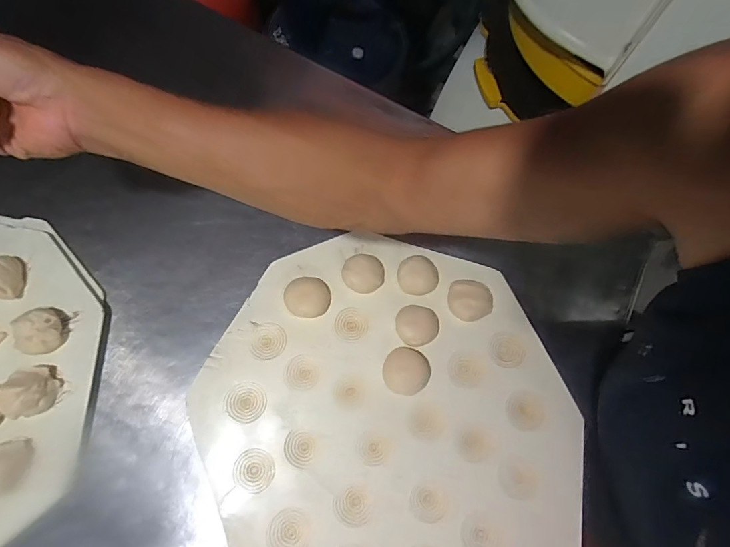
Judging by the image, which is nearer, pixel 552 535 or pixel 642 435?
pixel 642 435

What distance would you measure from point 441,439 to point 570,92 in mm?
500

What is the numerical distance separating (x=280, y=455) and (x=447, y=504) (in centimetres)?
18.5

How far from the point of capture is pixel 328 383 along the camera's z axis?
449mm

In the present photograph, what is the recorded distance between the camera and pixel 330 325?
18.48 inches

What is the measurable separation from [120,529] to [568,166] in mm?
514

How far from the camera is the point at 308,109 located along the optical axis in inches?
26.43

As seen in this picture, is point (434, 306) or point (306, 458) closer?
point (306, 458)

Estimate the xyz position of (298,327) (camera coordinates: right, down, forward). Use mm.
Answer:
(-79, 64, 466)

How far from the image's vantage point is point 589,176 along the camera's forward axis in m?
0.206

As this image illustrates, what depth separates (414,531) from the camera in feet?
1.334

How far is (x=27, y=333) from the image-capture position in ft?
1.339

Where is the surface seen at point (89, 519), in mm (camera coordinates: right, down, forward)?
(-281, 252, 404)

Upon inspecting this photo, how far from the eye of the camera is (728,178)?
6.64 inches

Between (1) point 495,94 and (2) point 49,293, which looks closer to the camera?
(2) point 49,293

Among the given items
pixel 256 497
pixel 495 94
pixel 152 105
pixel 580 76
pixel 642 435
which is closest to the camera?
pixel 152 105

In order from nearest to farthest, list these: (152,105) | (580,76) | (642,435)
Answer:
(152,105) → (642,435) → (580,76)

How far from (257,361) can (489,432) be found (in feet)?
0.905

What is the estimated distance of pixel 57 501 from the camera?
0.404 meters

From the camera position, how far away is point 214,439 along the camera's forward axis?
1.399ft

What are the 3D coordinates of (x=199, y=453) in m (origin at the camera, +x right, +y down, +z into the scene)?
(-0.177, 0.193, 0.424)

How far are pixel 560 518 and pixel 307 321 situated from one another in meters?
0.346

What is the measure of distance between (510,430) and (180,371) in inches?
14.98
